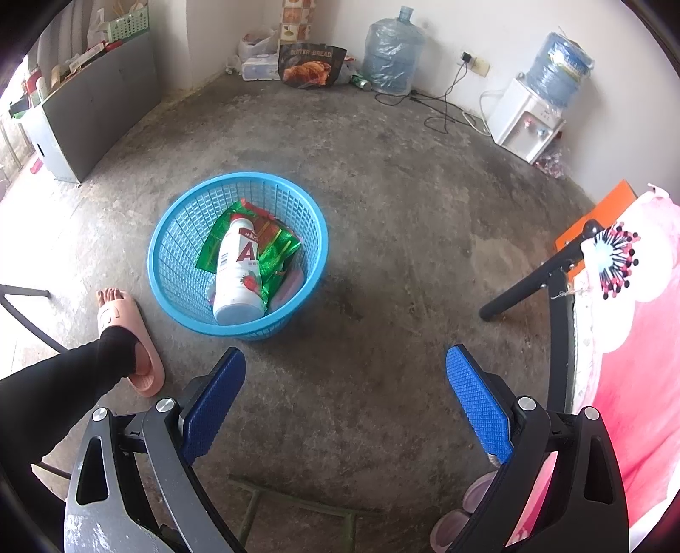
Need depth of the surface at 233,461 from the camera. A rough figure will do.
About 35 centimeters.
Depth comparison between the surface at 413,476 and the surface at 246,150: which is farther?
The surface at 246,150.
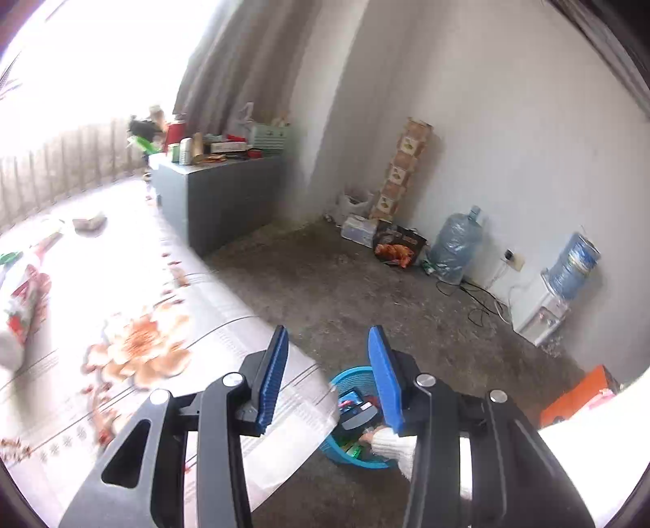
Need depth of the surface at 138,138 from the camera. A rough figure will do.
About 95 centimeters.
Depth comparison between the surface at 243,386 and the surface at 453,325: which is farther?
The surface at 453,325.
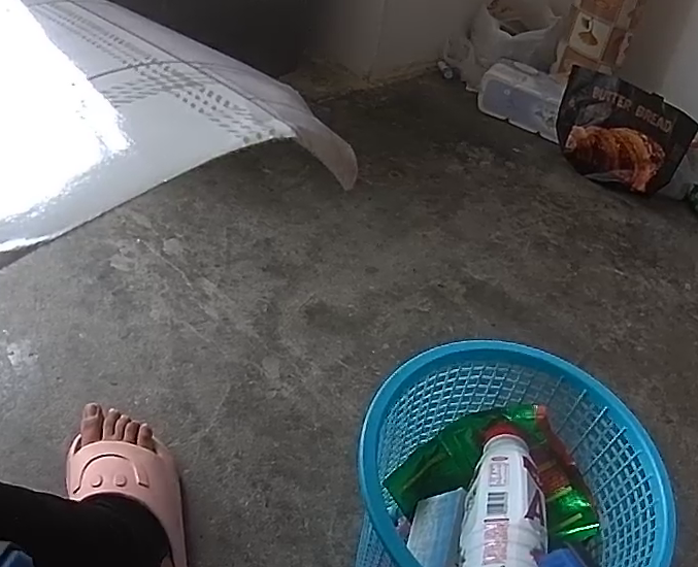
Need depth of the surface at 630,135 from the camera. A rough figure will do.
About 114 centimeters.
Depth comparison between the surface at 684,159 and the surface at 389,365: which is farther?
The surface at 684,159.
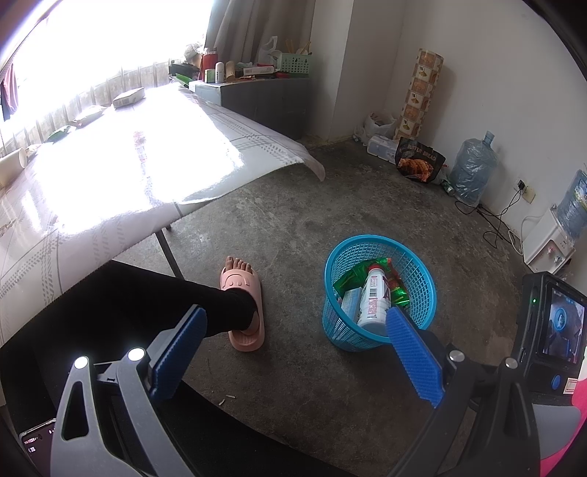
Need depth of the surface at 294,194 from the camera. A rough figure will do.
About 90 centimeters.
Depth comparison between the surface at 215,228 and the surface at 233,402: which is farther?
The surface at 215,228.
